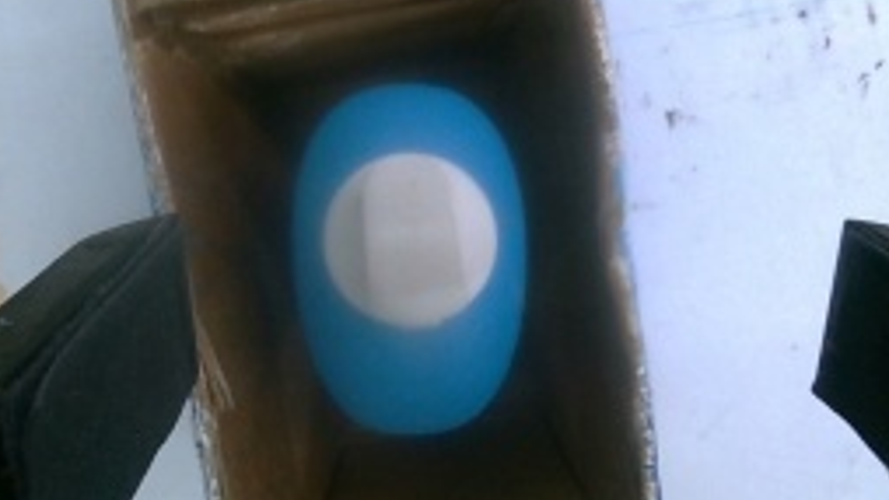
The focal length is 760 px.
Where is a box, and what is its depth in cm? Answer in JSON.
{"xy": [600, 131], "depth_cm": 16.9}
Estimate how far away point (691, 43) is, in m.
0.339
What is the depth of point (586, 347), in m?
0.204
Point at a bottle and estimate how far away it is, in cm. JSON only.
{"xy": [411, 256], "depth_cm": 15.1}
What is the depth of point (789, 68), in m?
0.340
